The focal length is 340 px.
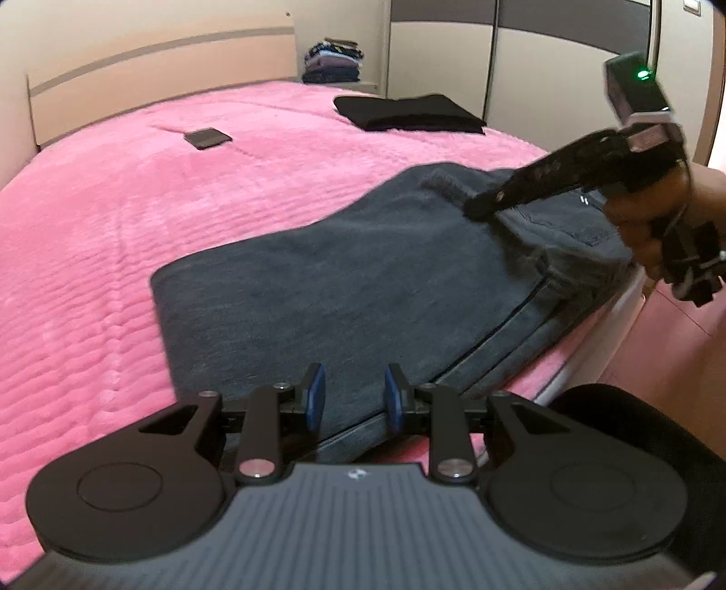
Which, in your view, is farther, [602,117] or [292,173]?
[602,117]

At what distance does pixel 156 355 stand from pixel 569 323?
304 mm

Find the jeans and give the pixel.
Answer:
(363,282)

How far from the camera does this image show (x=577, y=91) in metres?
1.052

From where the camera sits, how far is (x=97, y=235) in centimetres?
33.7

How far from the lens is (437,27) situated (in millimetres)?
1442

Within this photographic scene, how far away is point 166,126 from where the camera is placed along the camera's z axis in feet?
2.600

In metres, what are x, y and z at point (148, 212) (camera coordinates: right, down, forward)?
(-0.286, -0.105, 0.380)

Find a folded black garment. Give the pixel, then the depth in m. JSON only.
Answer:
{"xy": [408, 113], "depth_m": 0.689}

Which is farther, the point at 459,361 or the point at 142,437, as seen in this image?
the point at 459,361

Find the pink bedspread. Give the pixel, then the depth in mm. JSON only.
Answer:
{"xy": [135, 253], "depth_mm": 306}

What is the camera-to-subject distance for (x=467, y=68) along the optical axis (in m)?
1.460

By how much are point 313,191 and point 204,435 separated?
1.261 ft

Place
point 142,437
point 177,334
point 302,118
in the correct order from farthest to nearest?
point 302,118 > point 177,334 > point 142,437

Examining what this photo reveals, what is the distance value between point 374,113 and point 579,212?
21.14 inches

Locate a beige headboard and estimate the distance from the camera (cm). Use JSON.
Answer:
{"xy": [159, 73], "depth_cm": 118.7}

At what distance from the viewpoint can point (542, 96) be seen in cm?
121.2

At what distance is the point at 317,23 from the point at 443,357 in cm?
208.9

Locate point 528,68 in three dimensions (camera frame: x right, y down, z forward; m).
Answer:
(0.794, -1.050, 1.185)

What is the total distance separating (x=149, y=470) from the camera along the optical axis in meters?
0.051

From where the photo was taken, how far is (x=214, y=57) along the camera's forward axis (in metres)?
1.314
